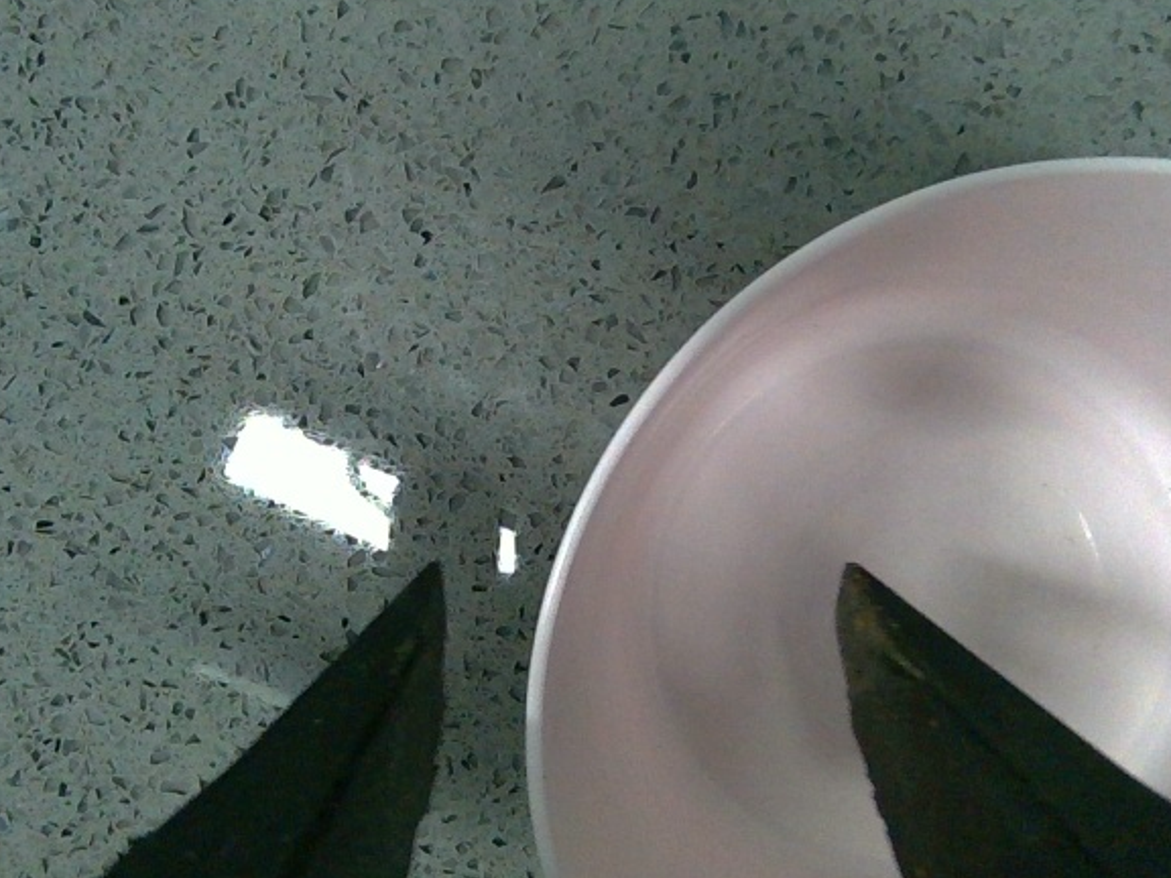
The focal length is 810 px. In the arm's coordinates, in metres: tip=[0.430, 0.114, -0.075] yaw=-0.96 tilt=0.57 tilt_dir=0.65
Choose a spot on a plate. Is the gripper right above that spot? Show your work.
Plate: at (954, 401)
Where the gripper would land: (615, 559)
Offset right in the image ≈ 0.050 m
Offset up in the image ≈ 0.025 m
Image right, in the arm's axes = (cos(yaw), sin(yaw)) = (cos(-0.96), sin(-0.96)) = (0.574, -0.819)
Image up, in the arm's axes = (-sin(yaw), cos(yaw)) = (0.819, 0.574)
Move = offset right × image right + offset up × image up = 0.050 × (0.574, -0.819) + 0.025 × (0.819, 0.574) = (0.049, -0.027) m
New position = tip + move = (0.430, 0.114) + (0.049, -0.027) = (0.479, 0.087) m
Length of the move = √(0.049² + (-0.027)²) = 0.056 m
Lined up (within 0.02 m)? 0.056 ≥ 0.02, so no
